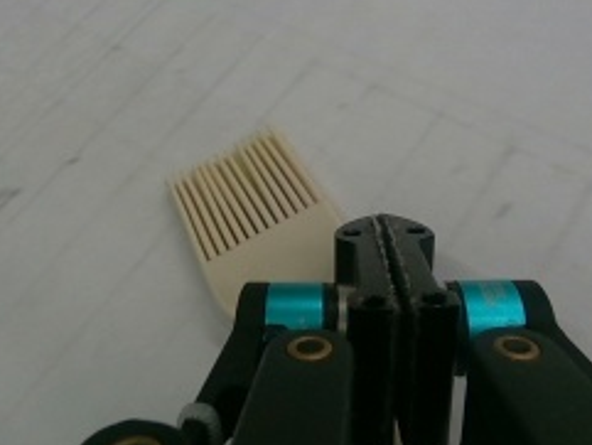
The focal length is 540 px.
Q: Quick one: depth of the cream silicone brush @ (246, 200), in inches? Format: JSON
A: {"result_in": 4.5}
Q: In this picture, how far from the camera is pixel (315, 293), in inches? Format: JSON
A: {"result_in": 3.3}
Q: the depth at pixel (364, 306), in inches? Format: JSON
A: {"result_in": 3.0}
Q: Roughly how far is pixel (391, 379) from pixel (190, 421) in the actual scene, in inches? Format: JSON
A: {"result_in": 1.1}
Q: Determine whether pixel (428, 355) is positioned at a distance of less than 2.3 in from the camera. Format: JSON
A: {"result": false}
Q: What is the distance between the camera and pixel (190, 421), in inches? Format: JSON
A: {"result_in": 2.6}
